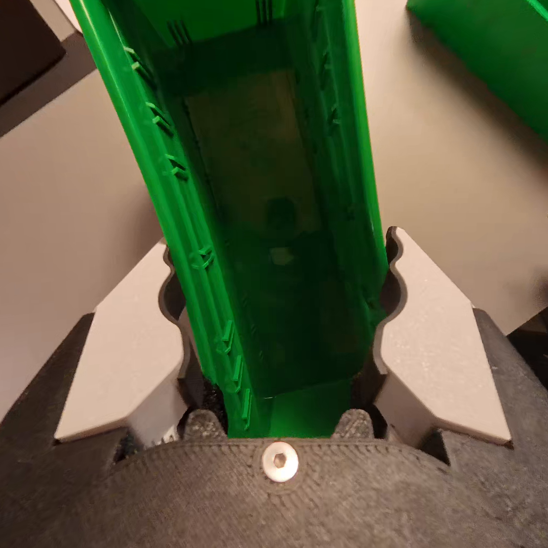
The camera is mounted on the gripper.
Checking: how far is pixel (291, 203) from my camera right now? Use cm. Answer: ~20.7cm
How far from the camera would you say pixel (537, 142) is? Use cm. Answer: ~36.3cm
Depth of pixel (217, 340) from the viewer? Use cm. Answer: ~14.7cm
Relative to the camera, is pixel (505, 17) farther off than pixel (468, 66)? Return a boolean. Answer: false
